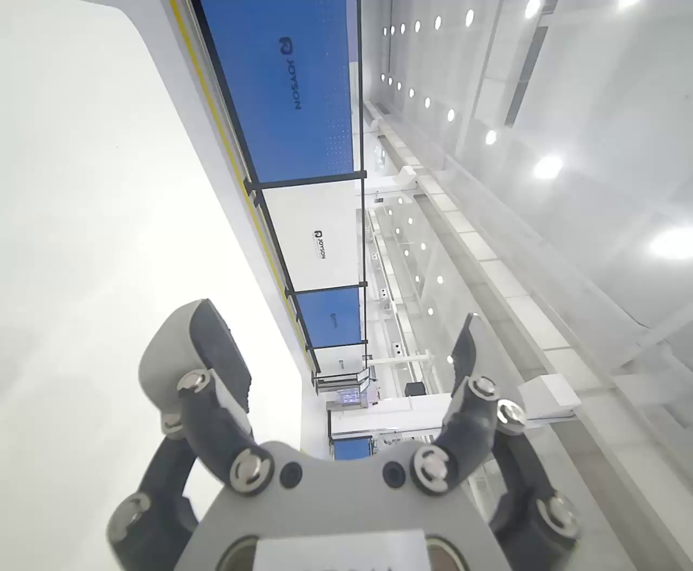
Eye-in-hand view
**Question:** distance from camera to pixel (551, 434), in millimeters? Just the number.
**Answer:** 3001

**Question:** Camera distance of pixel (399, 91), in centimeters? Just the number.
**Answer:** 602.0

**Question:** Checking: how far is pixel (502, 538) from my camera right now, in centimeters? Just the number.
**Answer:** 6.5

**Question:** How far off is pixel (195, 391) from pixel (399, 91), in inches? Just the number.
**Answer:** 311.6

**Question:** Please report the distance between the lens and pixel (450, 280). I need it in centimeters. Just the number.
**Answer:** 480.2

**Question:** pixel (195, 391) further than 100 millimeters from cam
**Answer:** no

